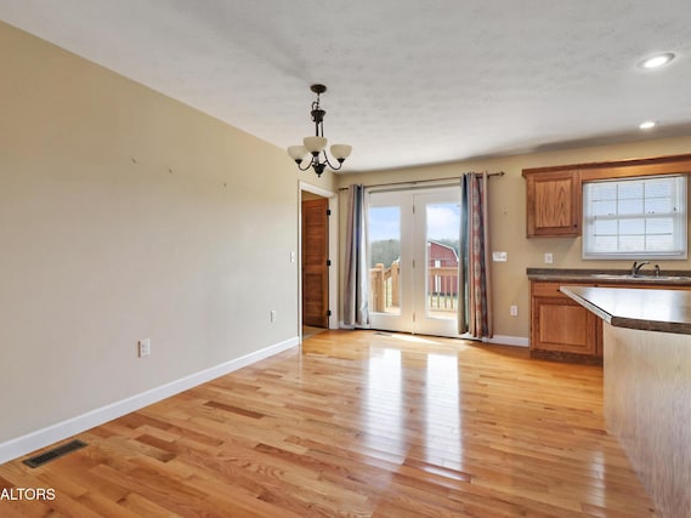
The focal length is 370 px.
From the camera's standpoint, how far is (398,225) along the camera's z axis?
17.5 ft

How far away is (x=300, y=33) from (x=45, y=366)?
8.07ft

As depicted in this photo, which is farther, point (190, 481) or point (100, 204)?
point (100, 204)

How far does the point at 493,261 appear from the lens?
189 inches

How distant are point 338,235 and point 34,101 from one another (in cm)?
401

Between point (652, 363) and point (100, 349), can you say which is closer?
point (652, 363)

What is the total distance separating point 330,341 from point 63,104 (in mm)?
3661

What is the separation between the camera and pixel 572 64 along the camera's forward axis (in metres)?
2.48

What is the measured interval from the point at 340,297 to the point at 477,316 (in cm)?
199

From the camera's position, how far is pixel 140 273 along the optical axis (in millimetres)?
2687

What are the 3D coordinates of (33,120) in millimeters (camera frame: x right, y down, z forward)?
(-1799, -797, 2069)

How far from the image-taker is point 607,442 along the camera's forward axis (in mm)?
2250

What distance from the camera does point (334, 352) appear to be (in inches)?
169

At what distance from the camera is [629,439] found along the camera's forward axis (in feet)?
6.65

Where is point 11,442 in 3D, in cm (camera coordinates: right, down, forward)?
(-186, 102, 200)

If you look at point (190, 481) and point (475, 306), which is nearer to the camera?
point (190, 481)

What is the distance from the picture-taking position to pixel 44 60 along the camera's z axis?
6.94 feet

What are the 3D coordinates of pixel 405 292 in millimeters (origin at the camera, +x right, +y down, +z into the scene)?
(849, 489, 5315)

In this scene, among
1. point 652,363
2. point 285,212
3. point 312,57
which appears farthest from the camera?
point 285,212

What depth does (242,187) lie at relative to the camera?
3.68m

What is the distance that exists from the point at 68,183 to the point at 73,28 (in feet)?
2.87

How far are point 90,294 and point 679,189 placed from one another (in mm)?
5537

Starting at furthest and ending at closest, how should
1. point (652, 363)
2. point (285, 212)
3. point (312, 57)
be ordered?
1. point (285, 212)
2. point (312, 57)
3. point (652, 363)
